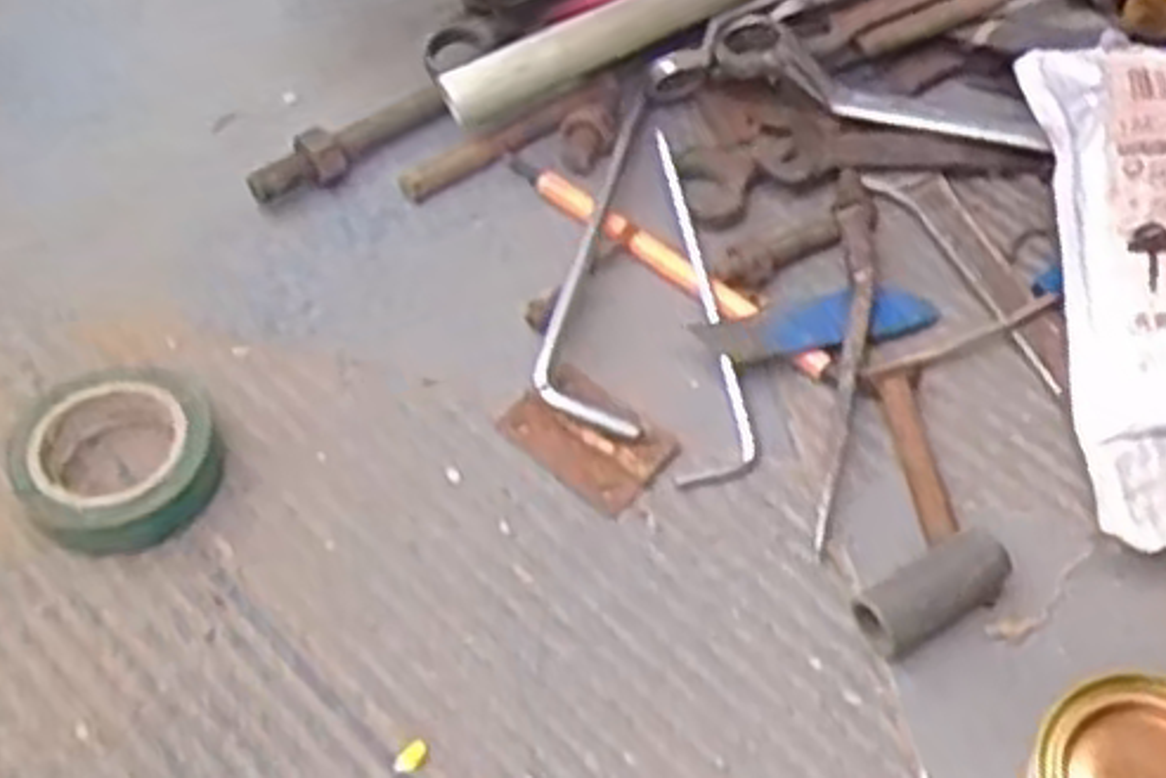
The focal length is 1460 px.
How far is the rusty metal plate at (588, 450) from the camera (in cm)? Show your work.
Endpoints: (527, 390), (649, 486)
Real span ≈ 4.9 cm
Apparent span = √((649 - 527)² + (486 - 390)²) = 155 px
Depth = focal length · real span / apparent span = 1460 · 4.9 / 155 = 46.2 cm
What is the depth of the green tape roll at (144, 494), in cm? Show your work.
Endpoints: (5, 460), (224, 460)
Real span ≈ 6.5 cm
Apparent span = 224 - 5 = 219 px
Depth = focal length · real span / apparent span = 1460 · 6.5 / 219 = 43.3 cm
